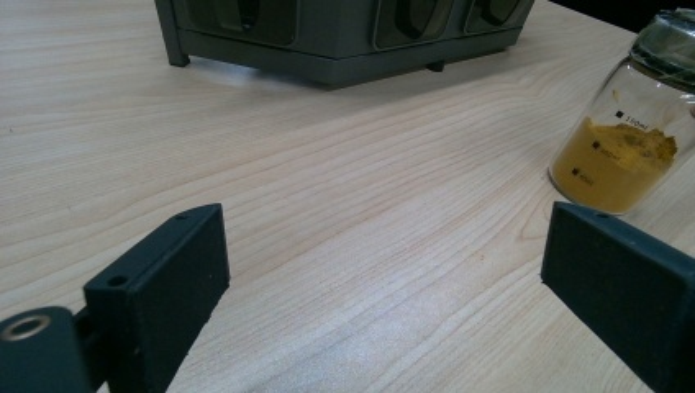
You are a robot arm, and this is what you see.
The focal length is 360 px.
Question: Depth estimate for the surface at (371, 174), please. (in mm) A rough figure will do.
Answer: 215

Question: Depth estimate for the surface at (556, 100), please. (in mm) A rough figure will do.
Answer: 329

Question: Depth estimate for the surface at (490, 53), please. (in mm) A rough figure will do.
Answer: 396

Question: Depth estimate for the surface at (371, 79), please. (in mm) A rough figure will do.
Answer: 308

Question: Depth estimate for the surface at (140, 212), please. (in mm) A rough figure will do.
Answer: 171

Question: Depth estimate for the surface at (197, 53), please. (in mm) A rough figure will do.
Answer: 272

